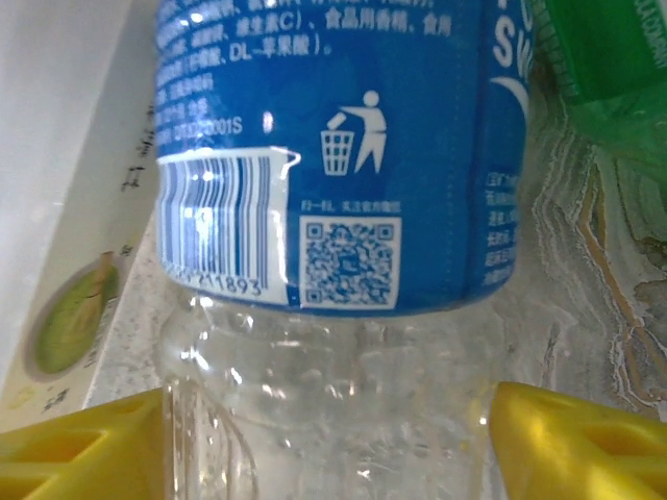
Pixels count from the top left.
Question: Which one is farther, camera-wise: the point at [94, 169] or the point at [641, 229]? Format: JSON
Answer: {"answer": "point at [641, 229]"}

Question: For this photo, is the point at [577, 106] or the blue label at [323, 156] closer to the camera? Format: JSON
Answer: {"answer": "blue label at [323, 156]"}

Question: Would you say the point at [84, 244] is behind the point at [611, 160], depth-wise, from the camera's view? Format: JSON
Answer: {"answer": false}

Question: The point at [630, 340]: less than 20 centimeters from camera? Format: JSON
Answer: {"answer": true}

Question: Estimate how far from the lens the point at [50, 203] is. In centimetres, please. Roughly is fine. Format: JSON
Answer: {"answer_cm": 7}

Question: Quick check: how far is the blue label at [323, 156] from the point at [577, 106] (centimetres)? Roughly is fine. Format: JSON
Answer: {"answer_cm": 6}

